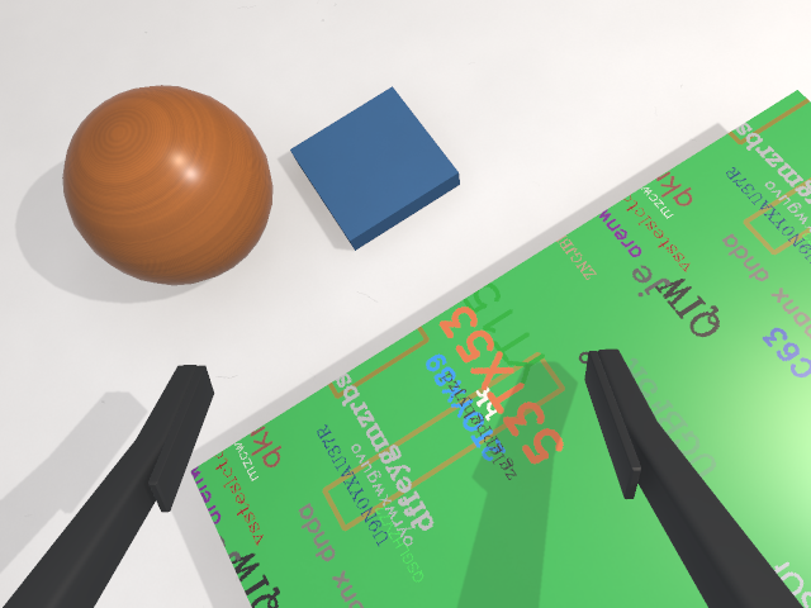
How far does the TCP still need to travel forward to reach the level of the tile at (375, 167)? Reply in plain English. About 91 millimetres.
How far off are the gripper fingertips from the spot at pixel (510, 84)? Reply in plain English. Looks like 138 millimetres.
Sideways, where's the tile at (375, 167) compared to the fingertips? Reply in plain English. 9 millimetres to the left, roughly.
